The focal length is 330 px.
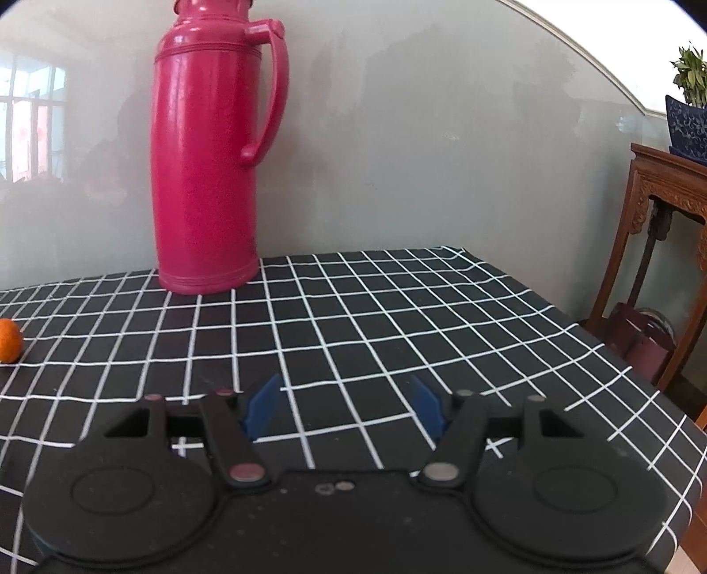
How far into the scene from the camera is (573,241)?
718mm

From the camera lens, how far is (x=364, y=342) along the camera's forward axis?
29.4 centimetres

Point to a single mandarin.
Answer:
(9, 341)

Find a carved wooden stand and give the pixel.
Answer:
[627,215]

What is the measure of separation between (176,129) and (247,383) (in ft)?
0.88

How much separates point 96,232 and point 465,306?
1.700 feet

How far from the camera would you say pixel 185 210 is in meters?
0.32

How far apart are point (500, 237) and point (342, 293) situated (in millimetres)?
422

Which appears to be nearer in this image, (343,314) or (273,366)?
(273,366)

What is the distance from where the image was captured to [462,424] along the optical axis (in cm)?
7.3

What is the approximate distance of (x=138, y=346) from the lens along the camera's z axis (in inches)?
10.02

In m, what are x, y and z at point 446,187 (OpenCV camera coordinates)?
(0.174, -0.197, 0.533)

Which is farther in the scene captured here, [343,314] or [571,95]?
[571,95]

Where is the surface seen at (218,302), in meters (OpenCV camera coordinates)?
(-0.140, 0.001, 0.341)

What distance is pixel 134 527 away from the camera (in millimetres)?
36

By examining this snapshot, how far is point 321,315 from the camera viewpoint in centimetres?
33.2

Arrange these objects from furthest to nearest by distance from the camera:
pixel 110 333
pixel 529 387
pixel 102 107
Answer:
pixel 102 107
pixel 110 333
pixel 529 387

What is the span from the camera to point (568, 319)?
0.35 metres

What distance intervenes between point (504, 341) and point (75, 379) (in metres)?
0.40
